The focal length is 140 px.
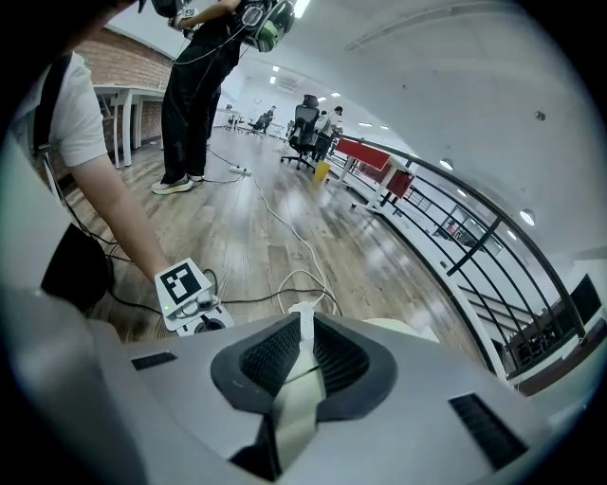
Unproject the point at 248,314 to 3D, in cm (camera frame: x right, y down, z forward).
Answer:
(-19.6, 23.6, 43.6)

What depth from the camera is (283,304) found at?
1.683 ft

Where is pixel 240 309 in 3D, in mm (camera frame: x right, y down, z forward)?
(-224, 219, 439)

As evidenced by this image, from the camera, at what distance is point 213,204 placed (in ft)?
2.615

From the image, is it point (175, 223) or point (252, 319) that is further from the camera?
point (175, 223)

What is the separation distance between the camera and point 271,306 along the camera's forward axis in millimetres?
491

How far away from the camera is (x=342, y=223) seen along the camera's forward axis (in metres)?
1.263

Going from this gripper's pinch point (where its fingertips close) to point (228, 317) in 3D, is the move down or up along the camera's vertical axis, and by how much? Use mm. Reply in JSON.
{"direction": "down", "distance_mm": 82}

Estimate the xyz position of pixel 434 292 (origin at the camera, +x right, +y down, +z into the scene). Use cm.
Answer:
(116.2, 42.7, 100.3)

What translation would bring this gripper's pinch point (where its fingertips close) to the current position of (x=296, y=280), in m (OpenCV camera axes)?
(-0.036, 0.105, 0.513)

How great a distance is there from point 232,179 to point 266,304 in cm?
117.2

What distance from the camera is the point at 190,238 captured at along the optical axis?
55.4 centimetres

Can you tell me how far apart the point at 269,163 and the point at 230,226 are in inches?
68.54

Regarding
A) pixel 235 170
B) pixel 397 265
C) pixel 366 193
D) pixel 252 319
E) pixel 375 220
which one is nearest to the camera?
pixel 252 319

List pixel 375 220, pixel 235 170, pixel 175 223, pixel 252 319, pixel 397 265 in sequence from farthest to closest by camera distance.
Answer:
1. pixel 375 220
2. pixel 235 170
3. pixel 397 265
4. pixel 175 223
5. pixel 252 319

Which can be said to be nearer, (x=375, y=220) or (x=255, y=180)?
(x=255, y=180)

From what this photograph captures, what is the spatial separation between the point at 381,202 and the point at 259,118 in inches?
232.57

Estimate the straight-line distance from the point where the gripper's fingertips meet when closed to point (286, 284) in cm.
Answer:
49.9

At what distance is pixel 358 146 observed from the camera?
1.630m

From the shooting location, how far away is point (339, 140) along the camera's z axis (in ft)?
6.536

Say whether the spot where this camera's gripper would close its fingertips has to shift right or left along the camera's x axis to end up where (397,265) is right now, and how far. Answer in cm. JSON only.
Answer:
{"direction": "right", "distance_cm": 77.4}

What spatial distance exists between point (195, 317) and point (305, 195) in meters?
1.420

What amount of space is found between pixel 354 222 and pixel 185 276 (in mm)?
1417

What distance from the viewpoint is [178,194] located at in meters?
0.730

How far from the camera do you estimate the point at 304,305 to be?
1.688 ft

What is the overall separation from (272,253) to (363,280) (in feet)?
1.732

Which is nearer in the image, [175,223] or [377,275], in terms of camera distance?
[175,223]
